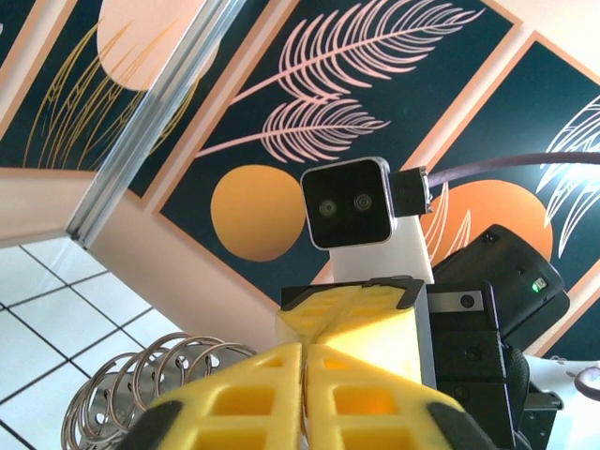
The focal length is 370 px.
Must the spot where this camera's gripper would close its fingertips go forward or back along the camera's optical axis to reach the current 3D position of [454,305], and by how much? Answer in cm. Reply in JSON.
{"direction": "forward", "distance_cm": 7.7}

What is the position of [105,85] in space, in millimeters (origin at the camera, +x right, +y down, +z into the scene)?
(-285, -209, 543)

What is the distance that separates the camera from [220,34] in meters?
0.639

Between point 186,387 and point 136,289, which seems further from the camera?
point 136,289

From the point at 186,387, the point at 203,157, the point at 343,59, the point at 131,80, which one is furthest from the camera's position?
the point at 203,157

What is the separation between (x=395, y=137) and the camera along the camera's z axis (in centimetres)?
62.8

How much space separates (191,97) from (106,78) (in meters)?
0.159

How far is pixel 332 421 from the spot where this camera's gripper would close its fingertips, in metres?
0.035

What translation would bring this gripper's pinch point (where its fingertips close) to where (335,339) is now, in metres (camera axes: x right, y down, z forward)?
(0.009, -0.003, 0.010)

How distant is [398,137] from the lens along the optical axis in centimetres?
62.7

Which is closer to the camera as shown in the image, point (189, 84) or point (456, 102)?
point (456, 102)

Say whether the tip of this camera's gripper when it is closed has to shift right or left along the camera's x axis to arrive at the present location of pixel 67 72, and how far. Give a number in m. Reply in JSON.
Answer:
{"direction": "left", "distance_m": 0.298}

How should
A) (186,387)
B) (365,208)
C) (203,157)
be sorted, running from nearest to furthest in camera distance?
(186,387), (365,208), (203,157)

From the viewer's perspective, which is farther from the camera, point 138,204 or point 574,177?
point 138,204

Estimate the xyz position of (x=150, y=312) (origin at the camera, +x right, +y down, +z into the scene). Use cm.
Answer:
(-24.6, 14.2, 61.4)

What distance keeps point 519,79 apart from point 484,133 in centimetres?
9.8

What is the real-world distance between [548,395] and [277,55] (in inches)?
23.63

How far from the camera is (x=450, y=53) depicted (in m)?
0.598

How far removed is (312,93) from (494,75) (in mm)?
296

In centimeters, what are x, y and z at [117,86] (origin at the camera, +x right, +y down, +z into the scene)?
(-27.8, -21.6, 56.5)

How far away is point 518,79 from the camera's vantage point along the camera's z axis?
58.9 centimetres

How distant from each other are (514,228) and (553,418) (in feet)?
1.472

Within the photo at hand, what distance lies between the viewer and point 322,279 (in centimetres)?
67.8

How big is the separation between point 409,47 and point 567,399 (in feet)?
1.789

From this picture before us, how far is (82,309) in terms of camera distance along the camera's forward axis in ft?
1.719

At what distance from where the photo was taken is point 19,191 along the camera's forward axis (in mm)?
532

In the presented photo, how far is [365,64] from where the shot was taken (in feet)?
2.032
